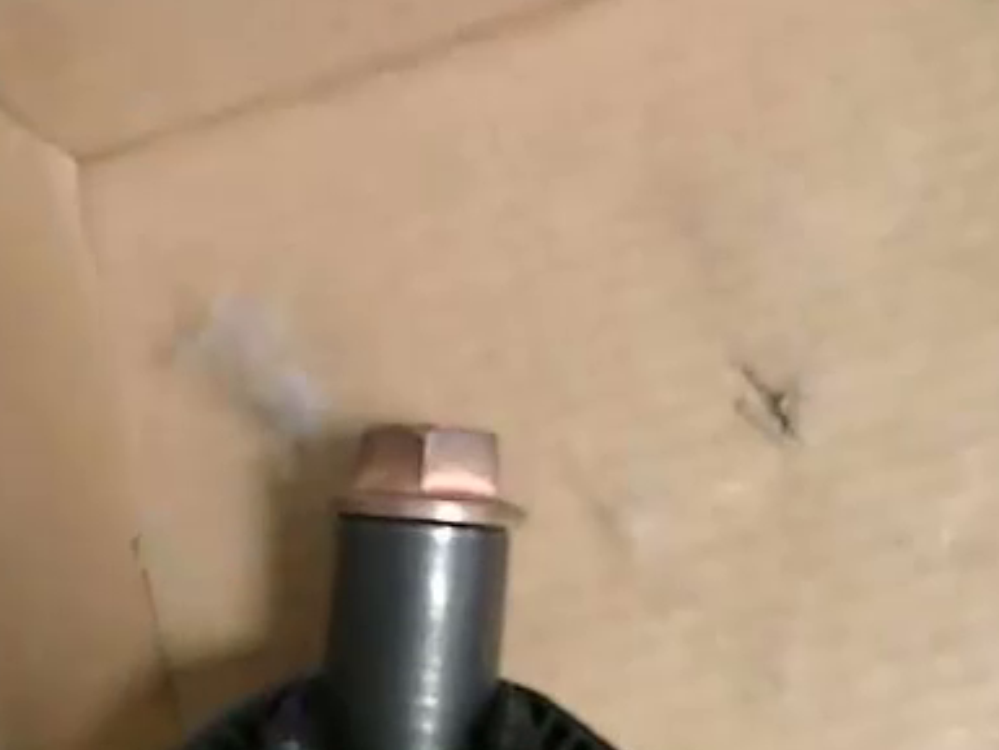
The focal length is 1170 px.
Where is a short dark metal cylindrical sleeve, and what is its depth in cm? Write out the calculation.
Position in the image: (416, 624)
Edges: (325, 692), (488, 706)
Apparent span = √((488 − 325)² + (706 − 692)²) = 164 px
Real span ≈ 1.7 cm
Distance = focal length × real span ÷ apparent span = 1170 × 1.7 ÷ 164 = 12.1 cm
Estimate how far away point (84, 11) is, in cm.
13.4
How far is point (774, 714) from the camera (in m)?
0.14
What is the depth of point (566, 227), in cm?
15.3
